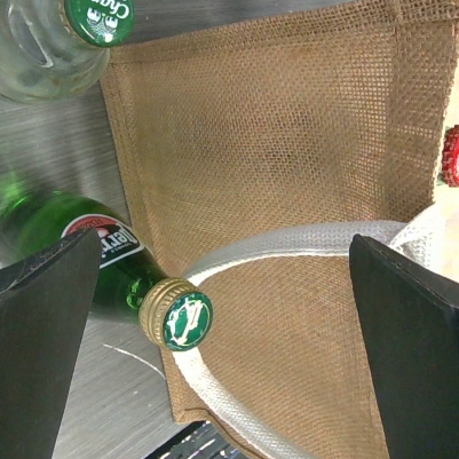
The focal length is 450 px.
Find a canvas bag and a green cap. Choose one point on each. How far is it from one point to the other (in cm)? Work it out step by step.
Canvas bag: pixel (256, 127), depth: about 24.3 cm
Green cap: pixel (99, 5), depth: about 15.6 cm
Difference in the image plane: about 6.8 cm
Depth difference = 24.3 - 15.6 = 8.7 cm
Total distance = sqrt(difference in the image plane^2 + depth difference^2) = sqrt(6.8^2 + 8.7^2) = 11.0 cm
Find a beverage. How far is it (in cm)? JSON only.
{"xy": [25, 37], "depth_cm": 17.2}
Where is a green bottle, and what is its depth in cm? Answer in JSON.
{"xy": [134, 293], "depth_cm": 19.1}
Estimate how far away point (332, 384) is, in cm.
27.3
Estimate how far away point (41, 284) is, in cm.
10.3
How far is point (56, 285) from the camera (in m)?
0.112
